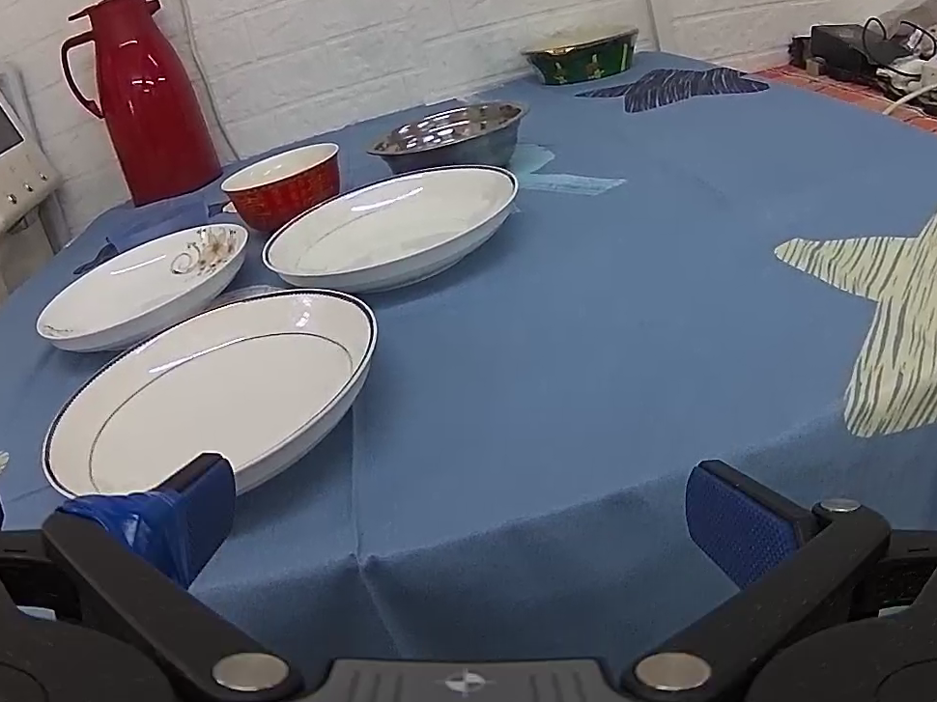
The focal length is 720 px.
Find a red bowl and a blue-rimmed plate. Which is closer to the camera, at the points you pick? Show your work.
Red bowl: pixel (283, 185), depth ≈ 56.4 cm
Blue-rimmed plate: pixel (213, 396), depth ≈ 35.6 cm
Comparison: 35.6 < 56.4
Closer to the camera: blue-rimmed plate
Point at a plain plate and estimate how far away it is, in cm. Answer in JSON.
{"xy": [392, 229], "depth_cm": 51.9}
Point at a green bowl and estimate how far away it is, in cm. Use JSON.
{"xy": [582, 55], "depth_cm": 88.6}
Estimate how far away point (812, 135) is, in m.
0.513
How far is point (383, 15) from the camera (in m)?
0.988
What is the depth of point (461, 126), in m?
0.650
